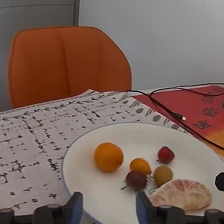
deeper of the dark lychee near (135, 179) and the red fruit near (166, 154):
red fruit
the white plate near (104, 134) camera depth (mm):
306
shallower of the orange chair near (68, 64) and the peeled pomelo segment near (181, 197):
peeled pomelo segment
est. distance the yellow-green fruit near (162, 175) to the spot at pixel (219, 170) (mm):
79
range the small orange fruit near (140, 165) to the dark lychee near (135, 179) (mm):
26
